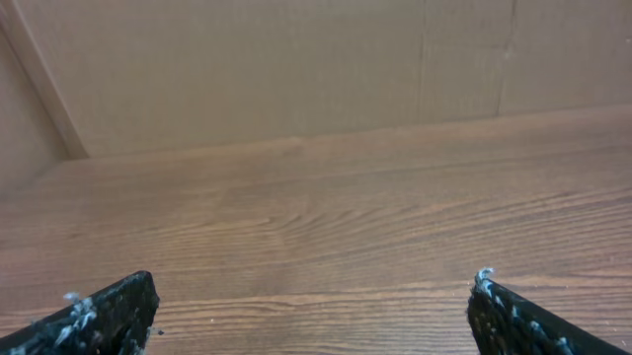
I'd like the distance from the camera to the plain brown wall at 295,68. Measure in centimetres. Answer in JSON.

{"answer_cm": 56.4}

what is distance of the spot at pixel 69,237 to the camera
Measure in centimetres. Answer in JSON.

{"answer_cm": 42.5}

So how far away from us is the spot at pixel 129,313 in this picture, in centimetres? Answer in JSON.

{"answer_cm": 8.2}

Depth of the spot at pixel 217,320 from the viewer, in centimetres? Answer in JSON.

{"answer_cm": 28.5}

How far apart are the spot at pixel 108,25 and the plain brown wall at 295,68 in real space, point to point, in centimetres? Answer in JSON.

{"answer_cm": 32.2}

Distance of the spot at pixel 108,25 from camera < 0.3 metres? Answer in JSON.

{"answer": false}

